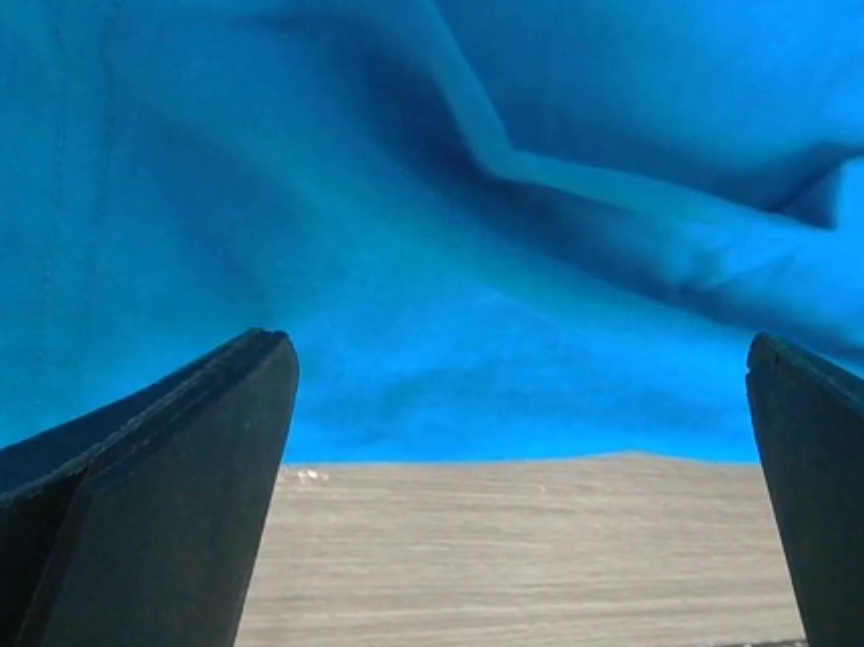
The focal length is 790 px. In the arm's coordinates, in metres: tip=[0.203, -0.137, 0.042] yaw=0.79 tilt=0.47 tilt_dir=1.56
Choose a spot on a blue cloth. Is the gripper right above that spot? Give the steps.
Blue cloth: pixel (523, 89)
Spot straight below the gripper: (478, 281)
Gap right in the picture: about 0.011 m
Gap up in the picture: about 0.042 m
Picture right, in the arm's axes = (cos(yaw), sin(yaw)) = (cos(0.79), sin(0.79)) = (0.704, 0.710)
Picture up, in the arm's axes = (-sin(yaw), cos(yaw)) = (-0.710, 0.704)
Move = gap right * picture right + gap up * picture up = 0.011 * (0.704, 0.710) + 0.042 * (-0.710, 0.704) = (-0.022, 0.037) m
Goal = tip + move = (0.203, -0.137) + (-0.022, 0.037) = (0.181, -0.100) m
Length of the move = sqrt((-0.022)^2 + 0.037^2) = 0.043 m
Lined up (within 0.02 m)? 0.043 >= 0.02, so no
